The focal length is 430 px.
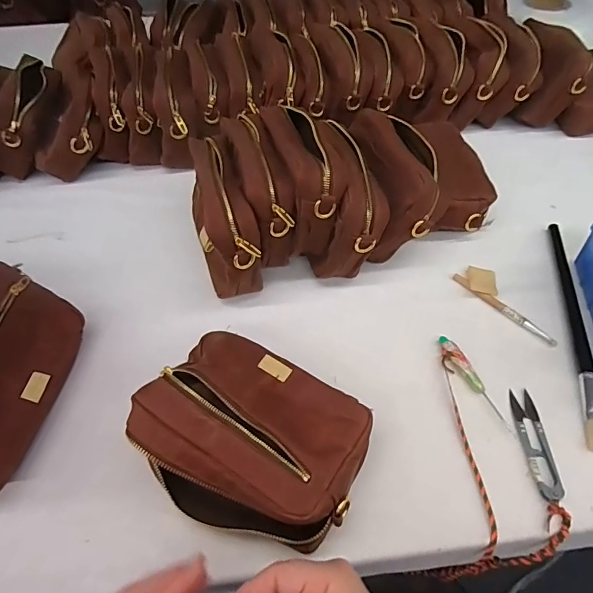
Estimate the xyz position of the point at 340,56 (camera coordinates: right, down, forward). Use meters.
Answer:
(0.065, -0.359, 0.642)

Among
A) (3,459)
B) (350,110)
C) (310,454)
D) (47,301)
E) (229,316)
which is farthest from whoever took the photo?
(350,110)

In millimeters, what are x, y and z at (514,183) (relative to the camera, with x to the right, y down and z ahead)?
(328, -171, 647)

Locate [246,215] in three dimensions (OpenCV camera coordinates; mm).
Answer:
(-51, -83, 441)

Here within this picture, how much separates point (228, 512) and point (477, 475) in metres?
0.21

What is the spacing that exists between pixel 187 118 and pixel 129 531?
1.747ft

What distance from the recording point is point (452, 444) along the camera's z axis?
0.40 m

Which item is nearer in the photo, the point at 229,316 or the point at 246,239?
the point at 246,239

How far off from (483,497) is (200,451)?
24.0cm

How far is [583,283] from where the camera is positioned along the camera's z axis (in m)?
0.51

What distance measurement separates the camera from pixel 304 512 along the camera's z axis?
0.995ft

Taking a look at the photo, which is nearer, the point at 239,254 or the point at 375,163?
the point at 239,254

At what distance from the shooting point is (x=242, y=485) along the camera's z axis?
1.014 feet

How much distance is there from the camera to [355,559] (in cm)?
35.0

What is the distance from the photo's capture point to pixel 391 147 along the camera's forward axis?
53.4 centimetres

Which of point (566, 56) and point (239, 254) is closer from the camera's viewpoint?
point (239, 254)

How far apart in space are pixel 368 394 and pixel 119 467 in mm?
256

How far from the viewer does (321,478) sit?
32.1 cm

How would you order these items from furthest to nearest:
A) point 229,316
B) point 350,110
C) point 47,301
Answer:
point 350,110 → point 229,316 → point 47,301

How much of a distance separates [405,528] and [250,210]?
327 mm

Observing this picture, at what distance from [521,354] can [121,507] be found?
432mm

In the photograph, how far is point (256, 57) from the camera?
2.253ft

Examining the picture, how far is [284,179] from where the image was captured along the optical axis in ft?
1.51
